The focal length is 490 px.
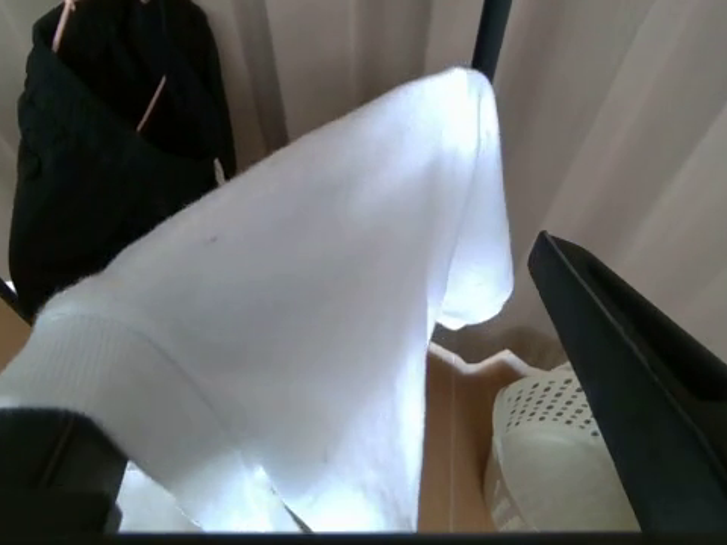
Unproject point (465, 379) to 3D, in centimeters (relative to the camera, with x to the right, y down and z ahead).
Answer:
(26.6, 28.2, 131.3)

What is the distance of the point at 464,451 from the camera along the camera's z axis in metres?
1.20

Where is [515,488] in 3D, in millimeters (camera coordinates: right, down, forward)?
(297, 424, 979)

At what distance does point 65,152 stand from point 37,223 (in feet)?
0.23

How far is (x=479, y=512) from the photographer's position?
3.688 ft

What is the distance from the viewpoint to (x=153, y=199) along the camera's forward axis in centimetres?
46.5

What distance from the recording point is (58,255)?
1.389 ft

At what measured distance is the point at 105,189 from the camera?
1.399 ft

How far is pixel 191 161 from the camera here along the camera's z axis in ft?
1.58

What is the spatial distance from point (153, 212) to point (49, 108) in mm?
133

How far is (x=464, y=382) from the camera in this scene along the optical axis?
4.289ft

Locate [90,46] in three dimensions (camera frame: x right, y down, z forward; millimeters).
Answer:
(-231, -192, 388)

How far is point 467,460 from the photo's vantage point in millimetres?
1190

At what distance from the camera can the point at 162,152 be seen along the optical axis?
1.491 feet
